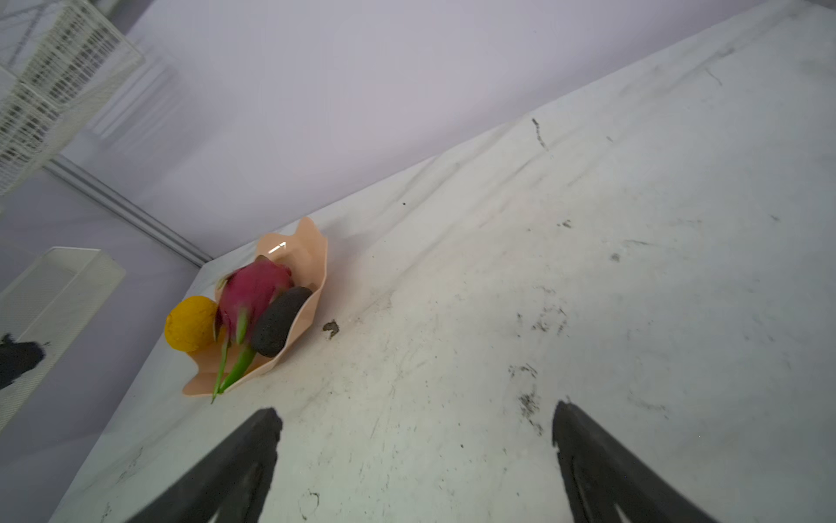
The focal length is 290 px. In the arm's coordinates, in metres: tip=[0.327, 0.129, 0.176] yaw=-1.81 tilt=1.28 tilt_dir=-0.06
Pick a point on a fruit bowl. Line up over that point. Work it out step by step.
Fruit bowl: pixel (300, 251)
Going straight down, the gripper lands at: (534, 488)
Gap right in the image ~ -0.273 m
Gap up in the image ~ 0.300 m
Image right, in the arm's axes = (cos(yaw), sin(yaw)) = (cos(-1.81), sin(-1.81)) = (-0.237, -0.972)
Image up, in the arm's axes = (-sin(yaw), cos(yaw)) = (0.972, -0.237)
Move = gap right * image right + gap up * image up = -0.273 * (-0.237, -0.972) + 0.300 * (0.972, -0.237) = (0.356, 0.194) m
Target = tip + move = (0.327, 0.129) + (0.356, 0.194) = (0.683, 0.323) m
Distance to move = sqrt(0.356**2 + 0.194**2) = 0.405 m
Lined up already (within 0.02 m)? 0.405 >= 0.02, so no
